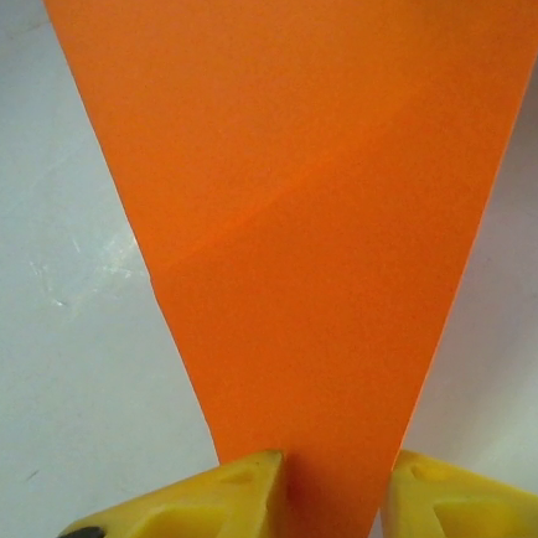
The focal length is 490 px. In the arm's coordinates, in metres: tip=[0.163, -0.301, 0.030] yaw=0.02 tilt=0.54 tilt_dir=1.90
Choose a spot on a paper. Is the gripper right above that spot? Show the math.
Paper: at (313, 220)
Spot straight below the gripper: (332, 473)
Gap right in the picture ≈ -0.005 m
Gap up in the picture ≈ 0.051 m
Picture right, in the arm's axes = (cos(yaw), sin(yaw)) = (cos(0.02), sin(0.02)) = (1.000, 0.020)
Picture up, in the arm's axes = (-sin(yaw), cos(yaw)) = (-0.020, 1.000)
Move = gap right · picture right + gap up · picture up = -0.005 · (1.000, 0.020) + 0.051 · (-0.020, 1.000) = (-0.006, 0.051) m
Target = tip + move = (0.163, -0.301) + (-0.006, 0.051) = (0.157, -0.250) m
Length of the move = √((-0.006)² + 0.051²) = 0.051 m
Lined up (within 0.02 m)? 0.051 ≥ 0.02, so no
